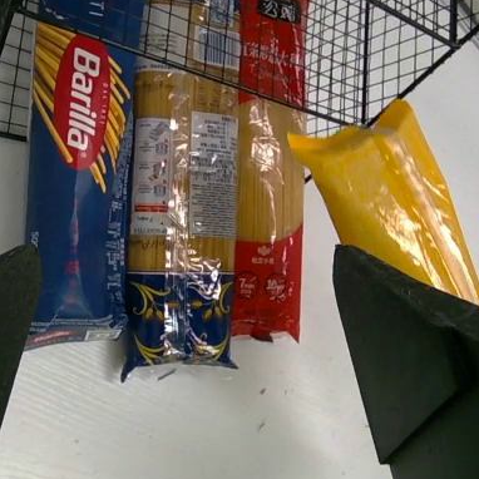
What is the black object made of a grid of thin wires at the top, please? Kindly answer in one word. Basket
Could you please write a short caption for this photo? Several packaged items lie on a white surface beside a black wire rack, seen from between a gripper's dark fingers.
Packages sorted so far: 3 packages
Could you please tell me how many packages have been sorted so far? So far, 3 packages have been sorted.
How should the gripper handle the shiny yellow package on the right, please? Grip it gently around its middle so that the wrapper isn't torn and the contents aren't crushed.
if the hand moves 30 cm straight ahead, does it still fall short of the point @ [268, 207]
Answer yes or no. no
